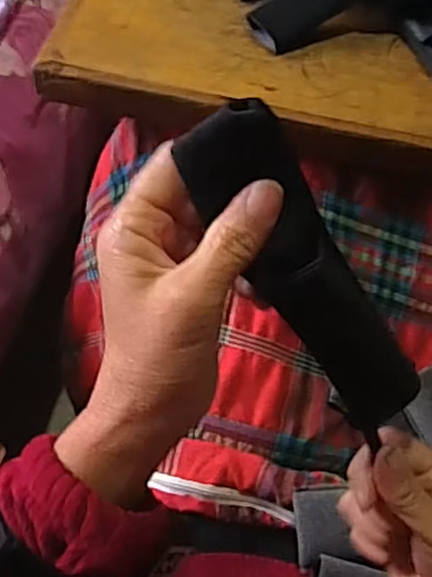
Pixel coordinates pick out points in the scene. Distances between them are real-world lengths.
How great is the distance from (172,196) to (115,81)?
286mm

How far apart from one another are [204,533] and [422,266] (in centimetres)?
28.8

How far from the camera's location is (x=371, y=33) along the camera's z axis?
0.60 m

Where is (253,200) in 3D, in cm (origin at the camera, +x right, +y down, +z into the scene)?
(1.5, -3.5, 26.1)

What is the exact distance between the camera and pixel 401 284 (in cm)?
56.7

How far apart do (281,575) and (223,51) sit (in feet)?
1.38

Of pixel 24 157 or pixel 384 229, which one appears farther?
pixel 24 157

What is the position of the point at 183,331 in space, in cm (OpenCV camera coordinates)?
(-1.3, 1.7, 25.3)

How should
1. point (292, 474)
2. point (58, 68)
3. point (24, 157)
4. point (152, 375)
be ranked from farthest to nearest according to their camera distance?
1. point (24, 157)
2. point (58, 68)
3. point (292, 474)
4. point (152, 375)

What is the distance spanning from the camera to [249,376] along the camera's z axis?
510 mm

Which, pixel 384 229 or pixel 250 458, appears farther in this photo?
pixel 384 229

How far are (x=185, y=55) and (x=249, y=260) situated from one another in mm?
349

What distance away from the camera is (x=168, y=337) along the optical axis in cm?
25.3

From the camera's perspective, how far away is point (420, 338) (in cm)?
56.5

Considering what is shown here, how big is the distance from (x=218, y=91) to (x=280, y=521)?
13.32 inches

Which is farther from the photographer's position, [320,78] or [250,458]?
[320,78]

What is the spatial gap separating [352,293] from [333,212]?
0.27 metres

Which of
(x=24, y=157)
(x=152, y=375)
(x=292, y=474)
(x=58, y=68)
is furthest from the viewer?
(x=24, y=157)

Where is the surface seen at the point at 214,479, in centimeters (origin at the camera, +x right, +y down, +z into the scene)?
(-0.1, 14.2, 47.8)

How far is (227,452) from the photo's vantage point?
19.06 inches

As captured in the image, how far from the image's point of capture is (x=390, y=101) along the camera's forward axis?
1.768 ft

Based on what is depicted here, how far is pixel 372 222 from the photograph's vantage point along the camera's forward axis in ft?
1.85

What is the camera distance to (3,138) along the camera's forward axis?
2.420 ft
